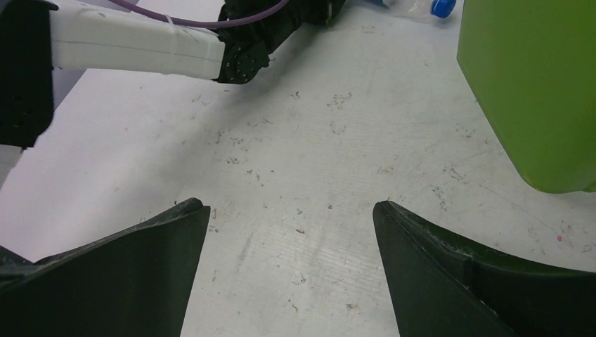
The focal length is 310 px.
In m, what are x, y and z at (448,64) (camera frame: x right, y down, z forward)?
(0.205, -0.140, 0.407)

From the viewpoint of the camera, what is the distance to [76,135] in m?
0.57

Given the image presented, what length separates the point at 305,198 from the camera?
37.3 cm

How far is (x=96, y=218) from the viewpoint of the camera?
45.5 cm

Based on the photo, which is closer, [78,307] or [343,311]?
[78,307]

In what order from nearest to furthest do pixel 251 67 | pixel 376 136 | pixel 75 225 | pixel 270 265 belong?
pixel 270 265 → pixel 376 136 → pixel 251 67 → pixel 75 225

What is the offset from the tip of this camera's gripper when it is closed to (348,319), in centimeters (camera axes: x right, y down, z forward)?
(5.5, 13.1, 14.9)

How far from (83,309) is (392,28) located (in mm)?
509

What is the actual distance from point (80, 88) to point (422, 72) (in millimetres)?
669

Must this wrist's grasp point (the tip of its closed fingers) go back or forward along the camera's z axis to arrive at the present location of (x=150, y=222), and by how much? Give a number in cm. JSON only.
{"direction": "back", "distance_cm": 3.8}

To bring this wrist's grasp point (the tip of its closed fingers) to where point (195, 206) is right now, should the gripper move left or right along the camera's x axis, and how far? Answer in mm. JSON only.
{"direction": "left", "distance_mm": 41}

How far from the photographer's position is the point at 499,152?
1.092ft

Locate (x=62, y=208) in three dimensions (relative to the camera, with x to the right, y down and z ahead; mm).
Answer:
(-376, 65, 486)

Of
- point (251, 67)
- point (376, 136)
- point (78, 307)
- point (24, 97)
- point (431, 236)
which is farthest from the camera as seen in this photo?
point (251, 67)

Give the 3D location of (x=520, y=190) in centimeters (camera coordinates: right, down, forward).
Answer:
(23.0, 2.3, 30.9)

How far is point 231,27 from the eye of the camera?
386 millimetres

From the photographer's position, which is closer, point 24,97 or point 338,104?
point 24,97

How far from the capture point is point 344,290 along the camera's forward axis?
1.022 feet

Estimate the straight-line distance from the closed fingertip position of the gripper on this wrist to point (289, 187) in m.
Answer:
0.24

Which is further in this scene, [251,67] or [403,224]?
[251,67]

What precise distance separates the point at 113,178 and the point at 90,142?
0.12m

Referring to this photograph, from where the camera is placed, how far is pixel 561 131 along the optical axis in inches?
9.17

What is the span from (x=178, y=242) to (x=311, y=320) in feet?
0.78

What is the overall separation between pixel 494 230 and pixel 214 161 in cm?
35.3

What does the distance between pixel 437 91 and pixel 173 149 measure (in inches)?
15.35

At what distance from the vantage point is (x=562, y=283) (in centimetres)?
4.5

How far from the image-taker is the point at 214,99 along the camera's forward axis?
50.3cm
